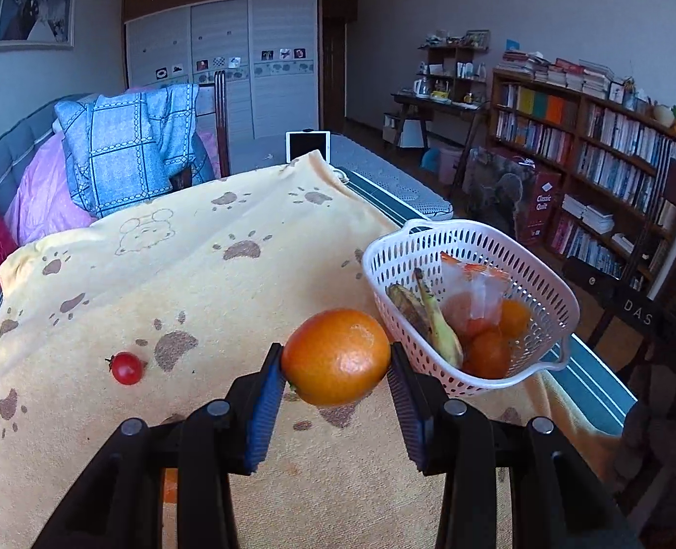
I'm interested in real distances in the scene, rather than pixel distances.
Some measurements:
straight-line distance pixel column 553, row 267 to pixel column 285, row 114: 3.290 meters.
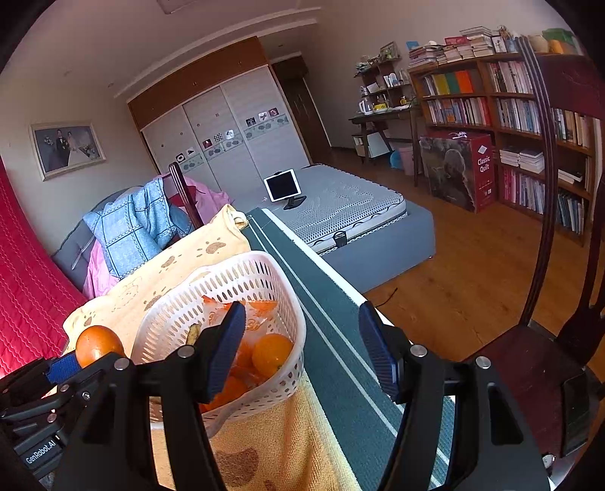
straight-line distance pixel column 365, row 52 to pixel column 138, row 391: 3.383 meters.
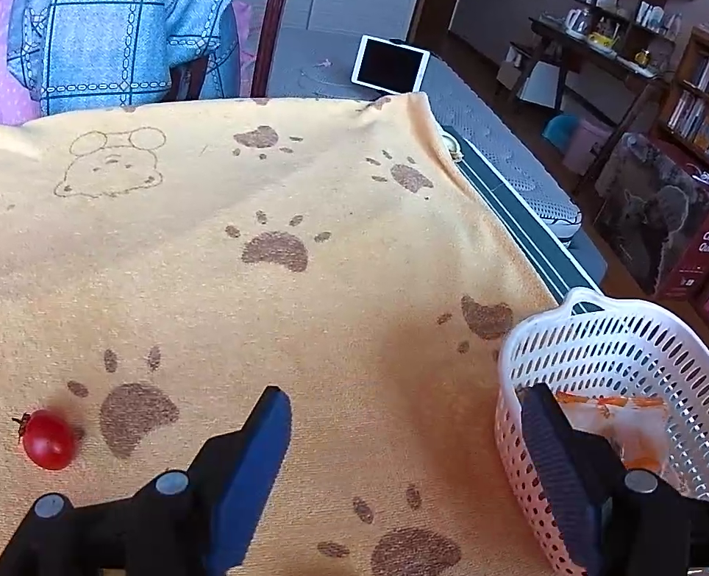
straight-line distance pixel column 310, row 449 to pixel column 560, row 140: 2.891 meters.
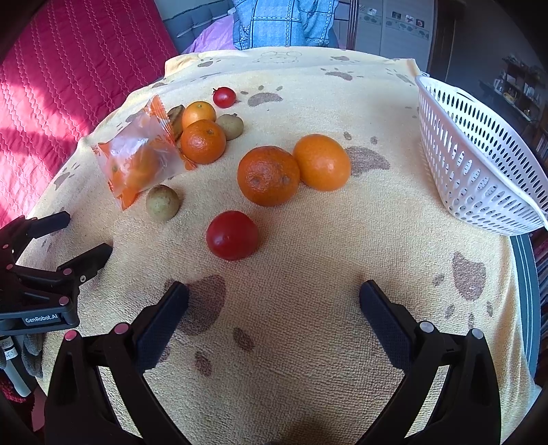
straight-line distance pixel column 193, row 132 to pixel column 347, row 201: 0.131 meters.
